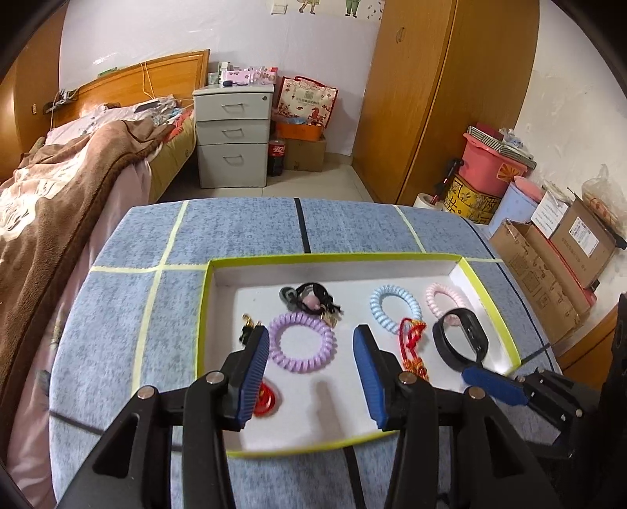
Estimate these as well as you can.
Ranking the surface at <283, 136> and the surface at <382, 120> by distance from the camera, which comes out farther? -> the surface at <283, 136>
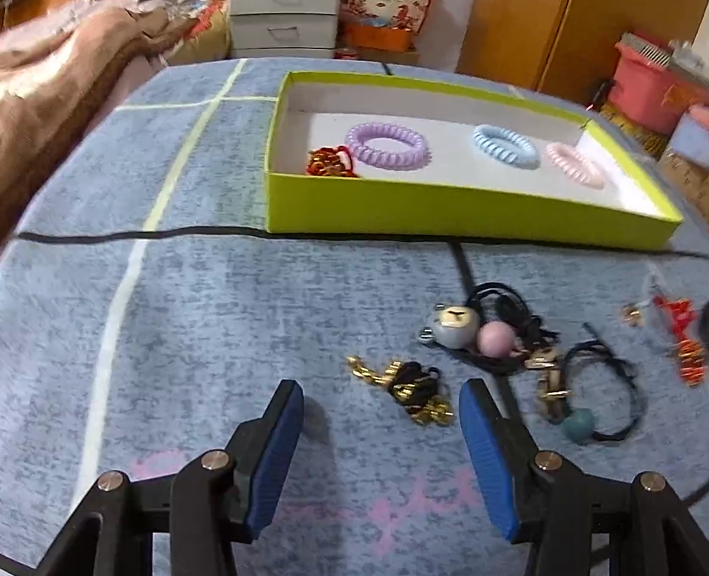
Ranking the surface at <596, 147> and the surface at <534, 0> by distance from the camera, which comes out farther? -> the surface at <534, 0>
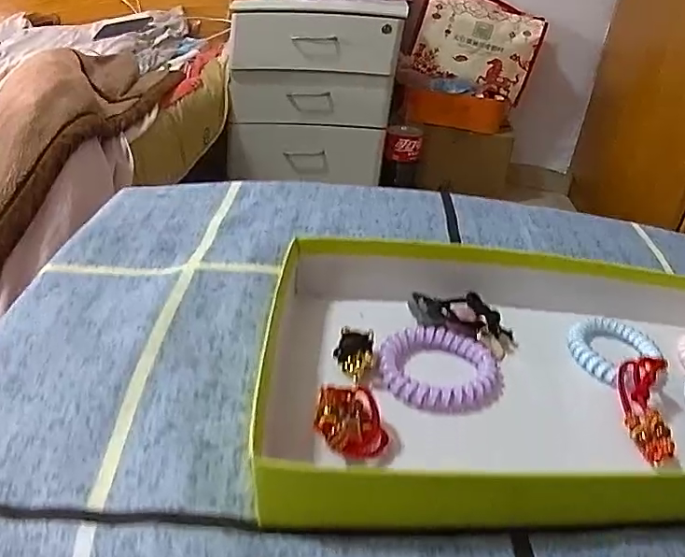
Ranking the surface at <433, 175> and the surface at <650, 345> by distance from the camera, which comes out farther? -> the surface at <433, 175>
